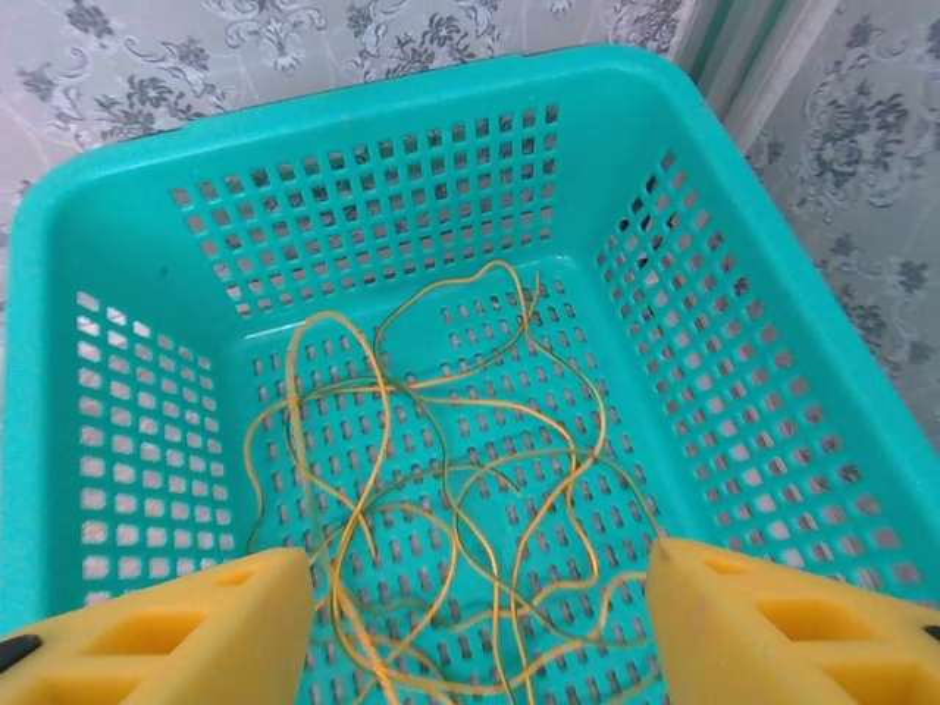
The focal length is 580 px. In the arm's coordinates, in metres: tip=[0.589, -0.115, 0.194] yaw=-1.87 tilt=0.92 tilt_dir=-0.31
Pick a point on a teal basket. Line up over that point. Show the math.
Teal basket: pixel (132, 191)
Going straight down, the gripper lands at: (472, 619)
Error right in the image ≈ -0.130 m
Error up in the image ≈ 0.145 m
Image right, in the arm's axes = (cos(yaw), sin(yaw)) = (cos(-1.87), sin(-1.87)) = (-0.295, -0.956)
Image up, in the arm's axes = (-sin(yaw), cos(yaw)) = (0.956, -0.295)
Move = error right * image right + error up * image up = -0.130 * (-0.295, -0.956) + 0.145 * (0.956, -0.295) = (0.177, 0.082) m
Target = tip + move = (0.589, -0.115) + (0.177, 0.082) = (0.766, -0.033) m
Length of the move = sqrt(0.177^2 + 0.082^2) = 0.195 m
Lined up already (within 0.02 m)? 0.195 >= 0.02, so no
